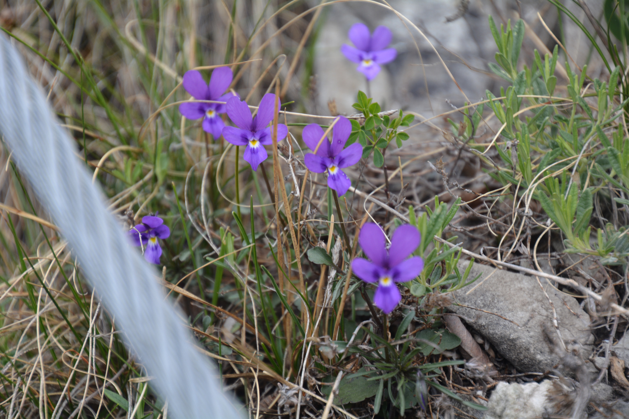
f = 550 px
Question: In this photo, does the violet petal at pixel (374, 244) lie less than 13 centimeters from the point the shot was taken from? Return a boolean.
Answer: false

Question: How far is the dry brown grass blade at pixel (348, 274) from me, looking through this camera?
Answer: ~21.2 centimeters

Question: what depth is the grey rock at pixel (523, 313) at
Answer: ~23.4 centimeters

Question: Range to the purple violet flower at pixel (388, 262)?
Answer: ~19.4 centimeters

